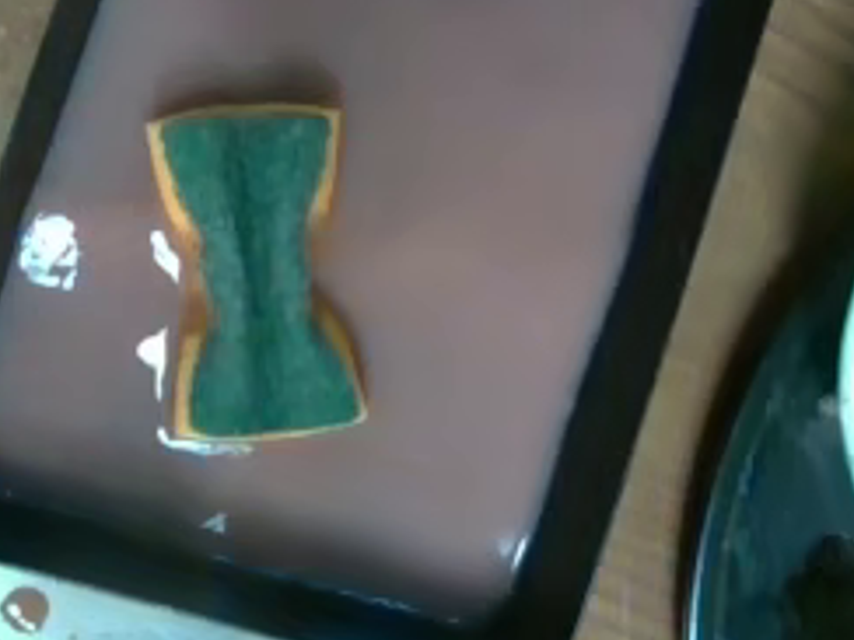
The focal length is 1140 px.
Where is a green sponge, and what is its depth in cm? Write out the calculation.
Location: (243, 155)
Endpoints: (243, 106), (268, 437)
Apparent span = sqrt((268 - 243)^2 + (437 - 106)^2) = 332 px
Actual span: about 9.1 cm
Distance from the camera = focal length * actual span / apparent span = 1140 * 9.1 / 332 = 31.2 cm
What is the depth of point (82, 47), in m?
0.33
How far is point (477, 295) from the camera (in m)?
0.35
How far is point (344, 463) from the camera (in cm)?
33.9
